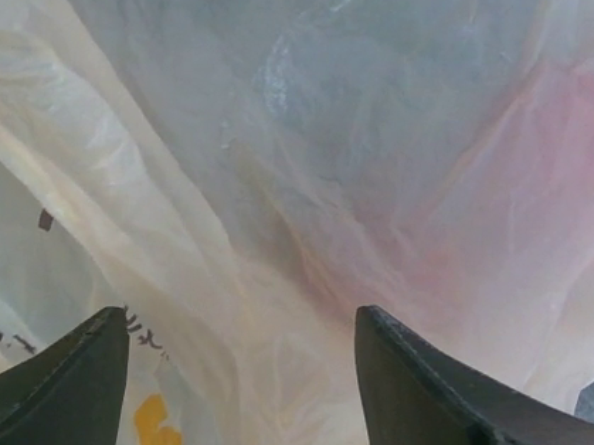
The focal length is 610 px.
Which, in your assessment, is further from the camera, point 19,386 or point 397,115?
point 397,115

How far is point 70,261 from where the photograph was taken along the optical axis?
0.717 ft

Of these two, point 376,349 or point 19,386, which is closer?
point 19,386

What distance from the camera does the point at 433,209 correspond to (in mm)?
224

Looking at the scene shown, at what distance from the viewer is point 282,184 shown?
0.215 metres

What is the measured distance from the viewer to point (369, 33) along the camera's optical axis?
21.7cm

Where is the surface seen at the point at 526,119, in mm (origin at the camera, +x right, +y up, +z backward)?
(81, 36, -226)

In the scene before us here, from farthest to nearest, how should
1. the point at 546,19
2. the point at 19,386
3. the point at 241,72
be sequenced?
the point at 546,19, the point at 241,72, the point at 19,386

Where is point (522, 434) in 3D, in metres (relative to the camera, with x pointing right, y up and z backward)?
(0.027, -0.025, -0.074)

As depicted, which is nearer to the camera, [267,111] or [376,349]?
[376,349]

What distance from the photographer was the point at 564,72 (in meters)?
0.229

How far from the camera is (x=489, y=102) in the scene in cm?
22.6

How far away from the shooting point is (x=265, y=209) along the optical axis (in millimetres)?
214

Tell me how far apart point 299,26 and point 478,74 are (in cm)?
6.6

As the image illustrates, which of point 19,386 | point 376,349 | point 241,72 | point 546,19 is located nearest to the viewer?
point 19,386

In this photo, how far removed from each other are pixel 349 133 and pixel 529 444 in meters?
0.161

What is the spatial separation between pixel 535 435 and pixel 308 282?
0.150 metres

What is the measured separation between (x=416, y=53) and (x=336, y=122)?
37 mm

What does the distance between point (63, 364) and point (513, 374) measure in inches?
6.99

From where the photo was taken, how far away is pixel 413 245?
22.5 cm

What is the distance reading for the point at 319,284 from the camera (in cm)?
22.2

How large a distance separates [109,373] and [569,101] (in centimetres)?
18.6

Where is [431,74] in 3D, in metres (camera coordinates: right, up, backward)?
(0.047, 0.052, -0.223)
